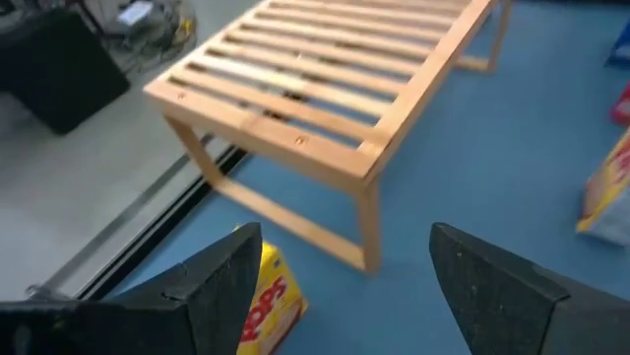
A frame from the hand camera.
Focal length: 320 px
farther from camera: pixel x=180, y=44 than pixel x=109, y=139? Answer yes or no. yes
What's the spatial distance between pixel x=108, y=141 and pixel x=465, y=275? 8.2 feet
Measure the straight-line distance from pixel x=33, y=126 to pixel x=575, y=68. 10.5 feet
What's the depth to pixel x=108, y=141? 6.9 feet
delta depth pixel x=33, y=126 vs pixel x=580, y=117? 6.6 feet
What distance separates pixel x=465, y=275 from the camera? 0.3 feet
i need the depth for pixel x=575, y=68 1.5 feet
